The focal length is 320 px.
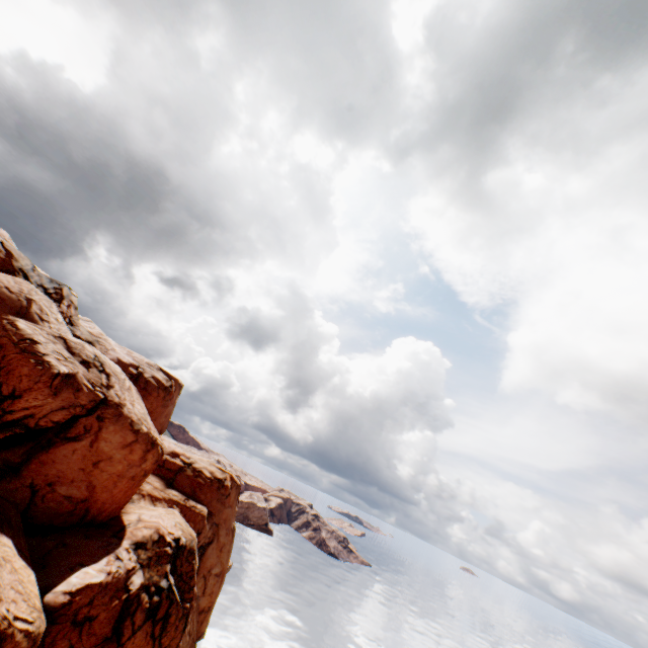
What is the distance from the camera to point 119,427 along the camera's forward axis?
2823 cm

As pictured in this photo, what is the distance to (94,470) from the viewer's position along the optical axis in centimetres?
2656

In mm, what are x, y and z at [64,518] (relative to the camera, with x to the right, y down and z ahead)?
(-20202, 15161, 25203)

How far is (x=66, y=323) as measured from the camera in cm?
3067

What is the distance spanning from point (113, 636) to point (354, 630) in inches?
2664

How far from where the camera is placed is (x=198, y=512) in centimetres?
4181

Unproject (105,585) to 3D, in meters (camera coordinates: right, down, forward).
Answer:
(-14.27, 17.12, 21.19)

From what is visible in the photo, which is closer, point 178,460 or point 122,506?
point 122,506

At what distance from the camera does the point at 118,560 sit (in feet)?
76.5

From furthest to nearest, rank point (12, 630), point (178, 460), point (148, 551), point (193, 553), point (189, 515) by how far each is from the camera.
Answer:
point (178, 460)
point (189, 515)
point (193, 553)
point (148, 551)
point (12, 630)

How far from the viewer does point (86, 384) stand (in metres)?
26.2

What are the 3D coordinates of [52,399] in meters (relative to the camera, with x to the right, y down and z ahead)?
(-19.93, 5.53, 23.75)

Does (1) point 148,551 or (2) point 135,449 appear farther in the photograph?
(2) point 135,449

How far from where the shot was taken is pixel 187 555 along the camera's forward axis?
29359mm

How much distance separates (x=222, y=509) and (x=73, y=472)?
27.5 metres

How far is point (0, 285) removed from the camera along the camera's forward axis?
2558cm

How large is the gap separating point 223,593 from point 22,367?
2287 inches

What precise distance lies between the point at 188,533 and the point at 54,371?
19.2 m

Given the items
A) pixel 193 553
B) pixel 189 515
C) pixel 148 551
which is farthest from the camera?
pixel 189 515

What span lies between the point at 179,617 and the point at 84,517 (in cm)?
1114

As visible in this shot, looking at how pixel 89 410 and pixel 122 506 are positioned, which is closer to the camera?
pixel 89 410

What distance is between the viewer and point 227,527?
49125mm

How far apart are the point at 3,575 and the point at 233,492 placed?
124ft
